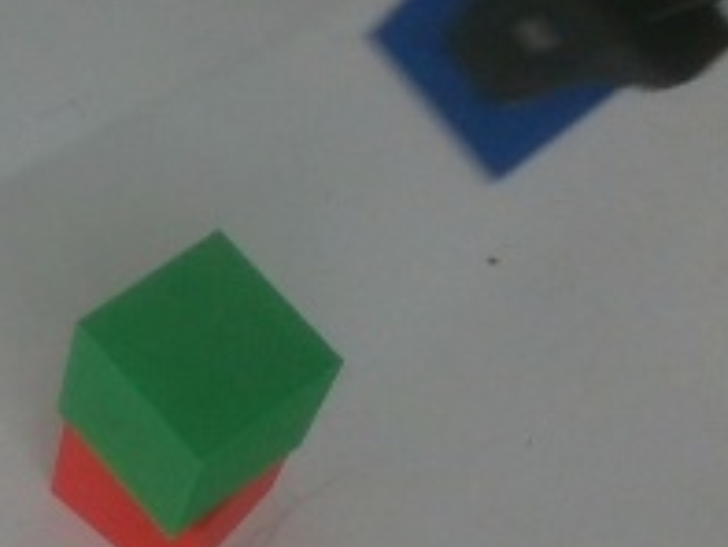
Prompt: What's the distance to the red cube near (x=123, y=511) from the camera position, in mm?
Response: Looks like 467mm.

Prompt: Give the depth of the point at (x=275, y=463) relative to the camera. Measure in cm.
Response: That's 47.1cm.

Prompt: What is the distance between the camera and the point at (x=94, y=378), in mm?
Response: Its depth is about 415mm.

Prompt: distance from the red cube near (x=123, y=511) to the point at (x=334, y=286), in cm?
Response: Best guess: 13.4cm.

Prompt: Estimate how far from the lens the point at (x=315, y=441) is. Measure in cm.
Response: About 53.5cm from the camera.

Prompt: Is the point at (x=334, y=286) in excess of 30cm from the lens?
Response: Yes

